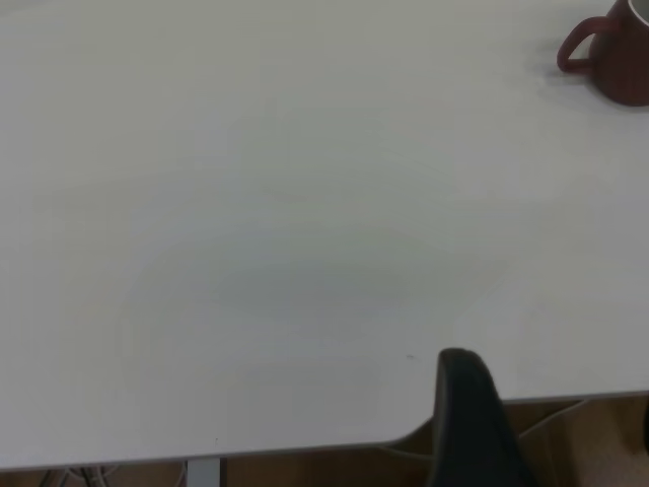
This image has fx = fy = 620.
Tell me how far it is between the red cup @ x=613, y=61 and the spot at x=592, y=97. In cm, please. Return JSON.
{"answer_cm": 3.3}
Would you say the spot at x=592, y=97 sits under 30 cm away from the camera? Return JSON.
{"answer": false}
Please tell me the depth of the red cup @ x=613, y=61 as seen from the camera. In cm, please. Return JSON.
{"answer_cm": 52.9}
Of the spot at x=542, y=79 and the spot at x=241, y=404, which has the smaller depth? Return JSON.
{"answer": "spot at x=241, y=404"}
